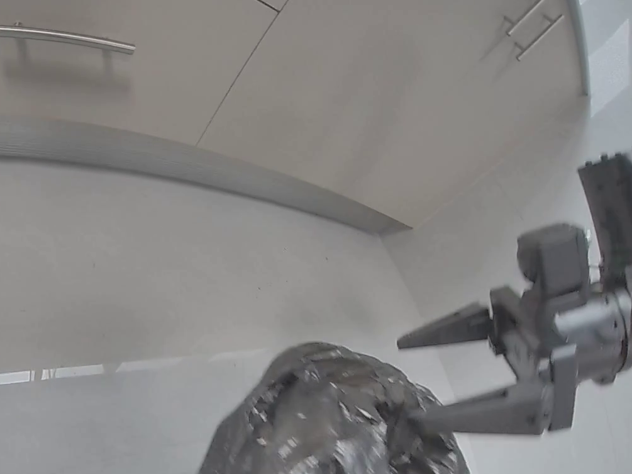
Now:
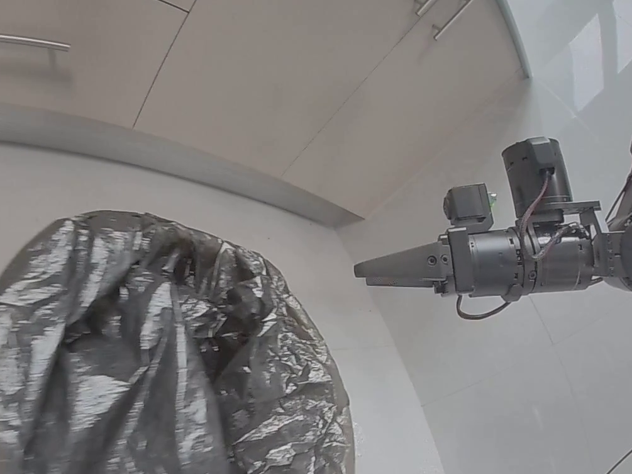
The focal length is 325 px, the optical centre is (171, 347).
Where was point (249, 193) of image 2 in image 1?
[302, 205]
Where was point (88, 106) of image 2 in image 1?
[146, 121]
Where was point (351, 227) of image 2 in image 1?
[398, 236]
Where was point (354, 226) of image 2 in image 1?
[401, 234]
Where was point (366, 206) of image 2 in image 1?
[416, 216]
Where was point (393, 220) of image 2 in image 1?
[442, 231]
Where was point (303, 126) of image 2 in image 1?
[373, 141]
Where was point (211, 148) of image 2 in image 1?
[276, 165]
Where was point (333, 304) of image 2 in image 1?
[388, 326]
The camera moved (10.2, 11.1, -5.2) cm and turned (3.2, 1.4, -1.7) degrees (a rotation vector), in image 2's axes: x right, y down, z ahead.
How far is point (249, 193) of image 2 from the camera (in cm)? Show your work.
In image 1: (302, 205)
Lens distortion: too large to triangulate
Depth by eye ≈ 79.7 cm
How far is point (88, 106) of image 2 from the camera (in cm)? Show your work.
In image 1: (146, 121)
Lens distortion: too large to triangulate
Depth by eye ≈ 45.1 cm
